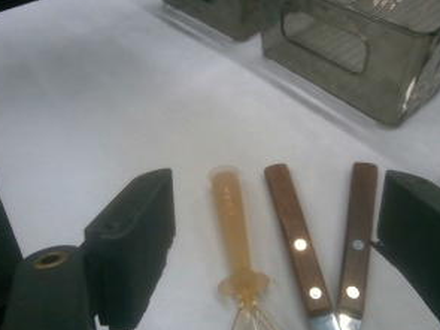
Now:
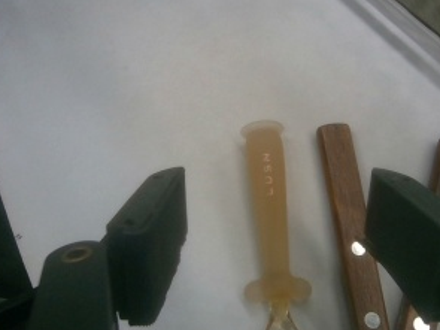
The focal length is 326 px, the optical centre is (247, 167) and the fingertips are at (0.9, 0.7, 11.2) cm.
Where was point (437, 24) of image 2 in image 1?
[342, 94]
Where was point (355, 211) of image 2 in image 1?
[295, 219]
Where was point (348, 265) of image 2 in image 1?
[294, 257]
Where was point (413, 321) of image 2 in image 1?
[346, 289]
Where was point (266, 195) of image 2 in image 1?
[228, 215]
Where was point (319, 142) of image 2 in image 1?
[266, 179]
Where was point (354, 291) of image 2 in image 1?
[300, 275]
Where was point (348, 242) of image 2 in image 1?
[292, 242]
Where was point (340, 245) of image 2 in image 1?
[288, 245]
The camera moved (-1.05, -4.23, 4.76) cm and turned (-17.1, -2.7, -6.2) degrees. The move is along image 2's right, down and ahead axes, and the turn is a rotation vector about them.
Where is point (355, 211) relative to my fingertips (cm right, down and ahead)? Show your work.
Same point in image 1: (295, 219)
Lens distortion: small
With the camera's turn undone = (295, 219) rotated by (17.1, 2.7, 6.2) degrees = (310, 127)
Disparity in y = 127 - 211 = -84 px
Pixels from centre = 127 - 167 = -40 px
Depth = (focal length · move down - pixels from centre · move ahead) / disparity = (326 · (-4.23) - (-40) · 4.76) / (-84) = (-1378.98 - (-190.4)) / (-84) = -1188.58 / (-84) = 14.1 cm
Right of the camera = (x - centre x) · depth / focal length = (355 - 247) · 14.1 / 326 = 4.7 cm
Down from the camera = (y - centre y) · depth / focal length = (211 - 167) · 14.1 / 326 = 1.9 cm
Offset = (right, down, depth) - fingertips = (4.7, 1.9, 14.1) - (0.9, 0.7, 11.2) = (3.8, 1.2, 2.9) cm
Between the fingers? no
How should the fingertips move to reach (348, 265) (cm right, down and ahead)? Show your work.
Same point in image 1: (294, 257)
Lens distortion: small
With the camera's turn undone = (294, 257) rotated by (17.1, 2.7, 6.2) degrees = (303, 163)
Disparity in y = 163 - 265 = -102 px
Pixels from centre = 163 - 167 = -4 px
Depth = (focal length · move down - pixels from centre · move ahead) / disparity = (326 · (-4.23) - (-4) · 4.76) / (-102) = (-1378.98 - (-19.04)) / (-102) = -1359.94 / (-102) = 13.3 cm
Right of the camera = (x - centre x) · depth / focal length = (348 - 247) · 13.3 / 326 = 4.1 cm
Down from the camera = (y - centre y) · depth / focal length = (265 - 167) · 13.3 / 326 = 4.0 cm
Offset = (right, down, depth) - fingertips = (4.1, 4.0, 13.3) - (0.9, 0.7, 11.2) = (3.2, 3.3, 2.1) cm
Between the fingers? no
